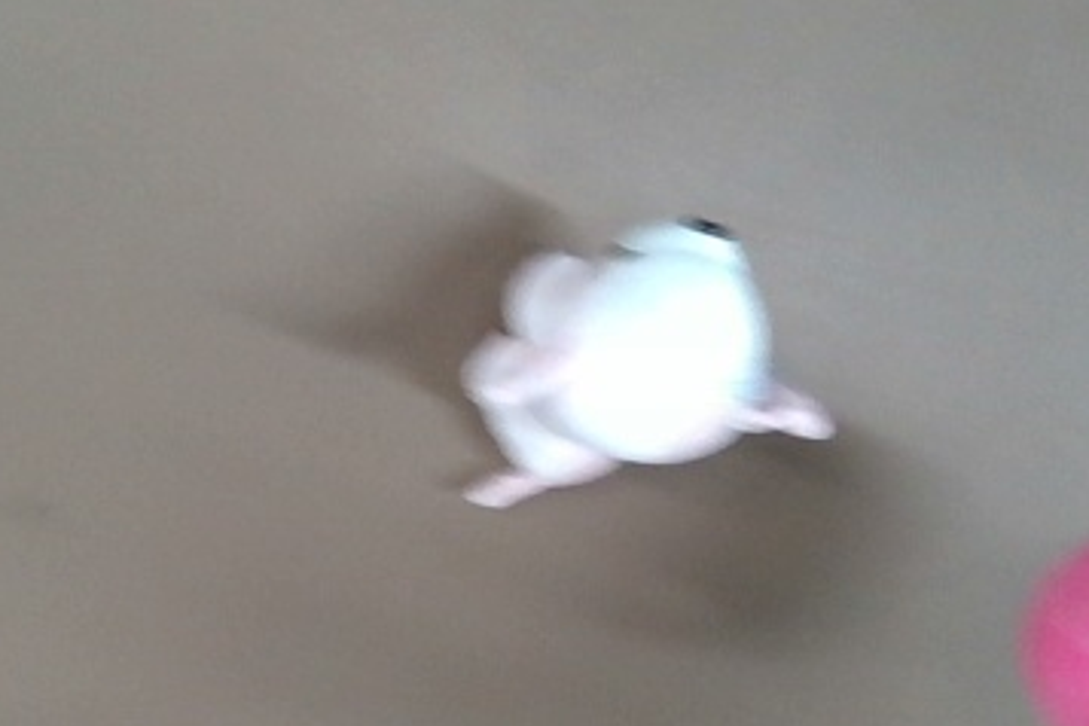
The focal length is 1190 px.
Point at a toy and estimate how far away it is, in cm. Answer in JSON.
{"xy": [632, 358], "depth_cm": 51.3}
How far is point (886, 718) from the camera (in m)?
0.796
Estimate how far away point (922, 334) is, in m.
0.715
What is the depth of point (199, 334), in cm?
62.7
